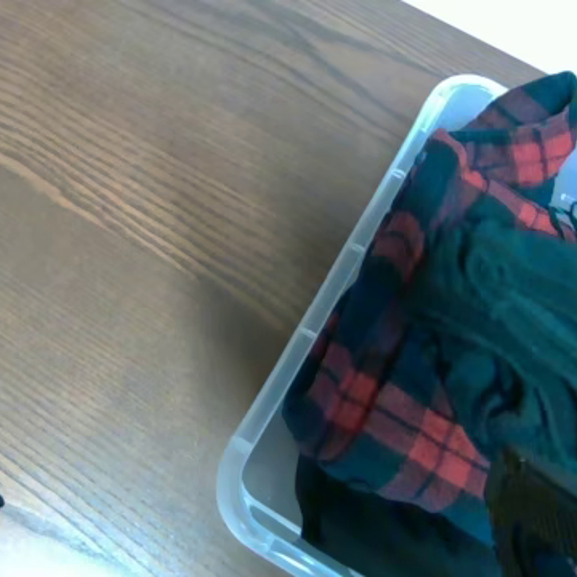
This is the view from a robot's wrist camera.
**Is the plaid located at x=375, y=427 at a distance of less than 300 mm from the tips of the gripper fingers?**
Yes

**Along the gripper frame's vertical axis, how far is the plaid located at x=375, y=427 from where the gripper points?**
Down by 89 mm

